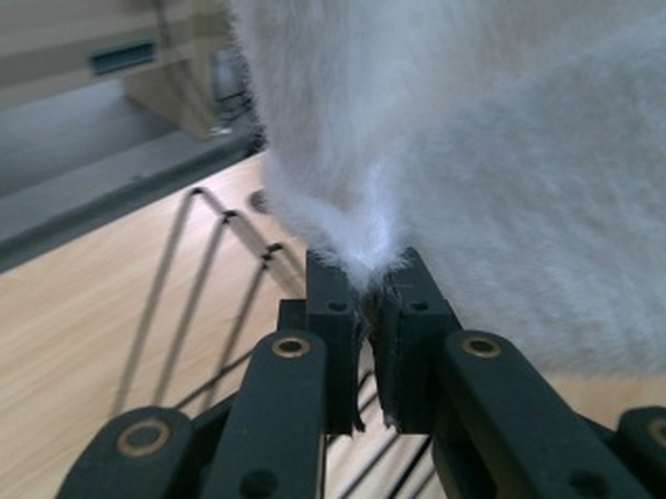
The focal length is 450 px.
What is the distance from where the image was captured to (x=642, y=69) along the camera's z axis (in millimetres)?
101

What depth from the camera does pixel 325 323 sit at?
77 millimetres

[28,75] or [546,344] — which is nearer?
[546,344]

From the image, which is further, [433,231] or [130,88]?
[130,88]

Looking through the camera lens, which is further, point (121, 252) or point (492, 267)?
point (121, 252)

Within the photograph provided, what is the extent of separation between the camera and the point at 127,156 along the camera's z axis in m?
1.576

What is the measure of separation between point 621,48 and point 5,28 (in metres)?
1.358

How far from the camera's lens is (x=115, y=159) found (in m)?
1.560

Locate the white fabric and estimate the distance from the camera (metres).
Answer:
(535, 188), 0.110 metres

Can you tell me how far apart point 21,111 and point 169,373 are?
1.913 metres

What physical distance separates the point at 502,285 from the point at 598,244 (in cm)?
2.4

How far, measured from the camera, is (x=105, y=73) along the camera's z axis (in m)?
1.288

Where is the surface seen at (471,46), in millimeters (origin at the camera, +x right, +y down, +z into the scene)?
(32, -47, 105)

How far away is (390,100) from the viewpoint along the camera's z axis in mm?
106

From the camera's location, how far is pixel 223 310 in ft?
1.272

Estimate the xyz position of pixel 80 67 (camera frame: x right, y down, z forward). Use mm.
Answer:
(-713, -514, 1222)

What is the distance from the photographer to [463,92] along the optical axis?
0.111m

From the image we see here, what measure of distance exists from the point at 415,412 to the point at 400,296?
0.82 inches
